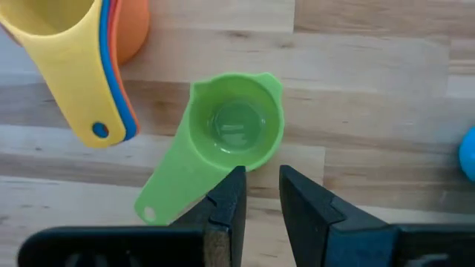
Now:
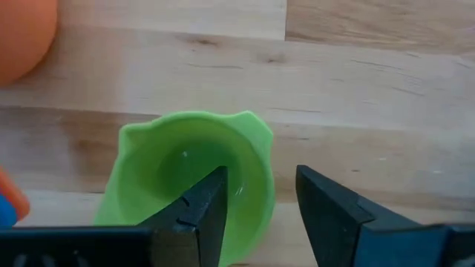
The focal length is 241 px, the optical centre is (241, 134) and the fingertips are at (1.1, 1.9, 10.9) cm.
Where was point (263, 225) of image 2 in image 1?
[272, 150]
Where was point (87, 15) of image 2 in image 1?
[166, 21]
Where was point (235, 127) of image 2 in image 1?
[259, 82]
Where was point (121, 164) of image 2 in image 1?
[190, 108]
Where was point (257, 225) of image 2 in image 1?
[268, 149]
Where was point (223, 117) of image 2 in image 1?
[252, 76]
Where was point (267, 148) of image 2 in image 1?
[279, 95]
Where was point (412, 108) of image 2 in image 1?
[388, 77]
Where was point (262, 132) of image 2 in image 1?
[276, 85]
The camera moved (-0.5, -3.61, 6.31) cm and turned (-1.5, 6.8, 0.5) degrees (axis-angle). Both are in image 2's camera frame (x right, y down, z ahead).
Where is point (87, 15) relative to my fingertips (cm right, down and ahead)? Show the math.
In image 1: (166, 21)
Lens distortion: small
Corrected for the turn = (166, 21) rotated by (1.5, -6.8, -0.5) degrees = (131, 9)
Parallax in x = 131 - 87 = 44 px
Pixels from centre = 131 - 241 = -110 px
Depth = (focal length × move right - pixels from centre × move ahead) / parallax = (241 × (-0.5) - (-110) × 6.31) / 44 = (-120.5 - (-694.1)) / 44 = 573.6 / 44 = 13.0 cm
Right of the camera ≈ -8.5 cm
Down from the camera ≈ -6.5 cm
Offset = (right, down, depth) - fingertips = (-8.5, -6.5, 13.0) - (1.1, 1.9, 10.9) = (-9.6, -8.4, 2.1) cm
Between the fingers? no
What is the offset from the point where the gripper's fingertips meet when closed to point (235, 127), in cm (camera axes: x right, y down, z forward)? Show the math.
In image 1: (259, 82)
Lens distortion: small
Corrected for the turn = (259, 82) rotated by (1.5, -6.8, -0.5) degrees = (230, 75)
Parallax in y = 75 - 127 = -52 px
Pixels from centre = 75 - 134 = -59 px
Depth = (focal length × move down - pixels from centre × move ahead) / parallax = (241 × (-3.61) - (-59) × 6.31) / (-52) = (-870.01 - (-372.29)) / (-52) = -497.72 / (-52) = 9.6 cm
Right of the camera = (x - centre x) × depth / focal length = (235 - 241) × 9.6 / 241 = -0.2 cm
Down from the camera = (y - centre y) × depth / focal length = (127 - 134) × 9.6 / 241 = -0.3 cm
Offset = (right, down, depth) - fingertips = (-0.2, -0.3, 9.6) - (1.1, 1.9, 10.9) = (-1.3, -2.2, -1.3) cm
Between the fingers? no
